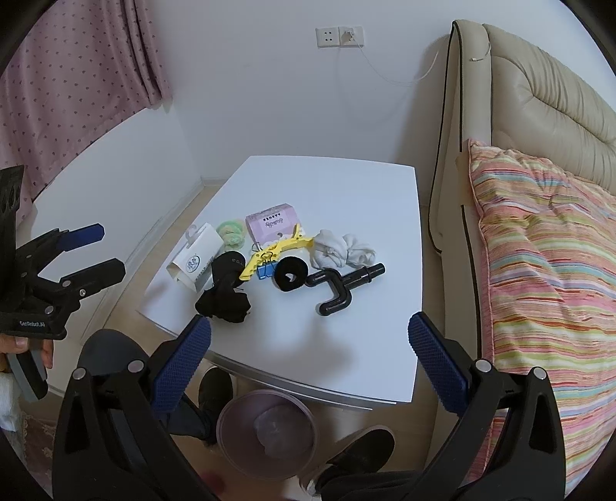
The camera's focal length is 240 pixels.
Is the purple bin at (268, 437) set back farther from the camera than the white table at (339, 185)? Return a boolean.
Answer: True
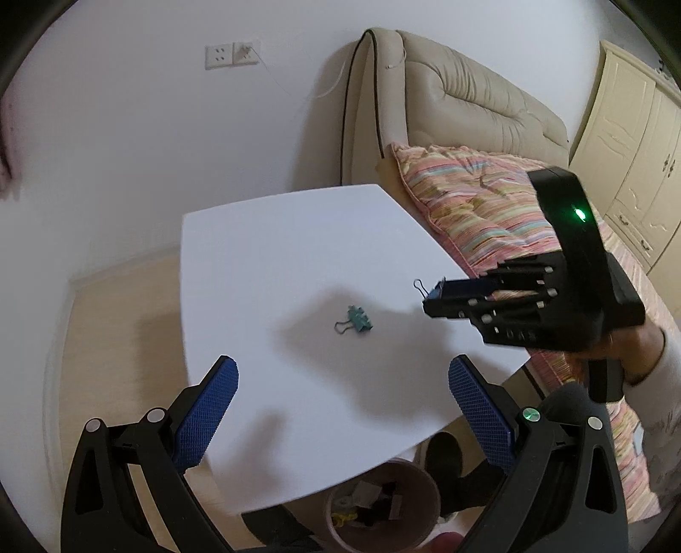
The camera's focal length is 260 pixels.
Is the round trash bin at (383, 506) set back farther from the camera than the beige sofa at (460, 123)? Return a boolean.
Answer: False
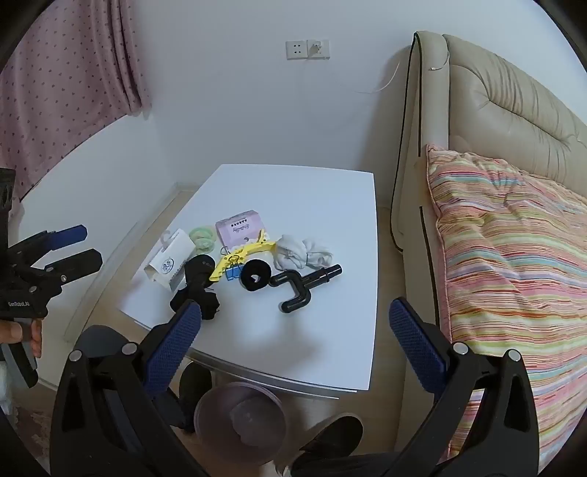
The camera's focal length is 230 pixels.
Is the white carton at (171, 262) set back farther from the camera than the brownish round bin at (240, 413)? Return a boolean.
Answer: False
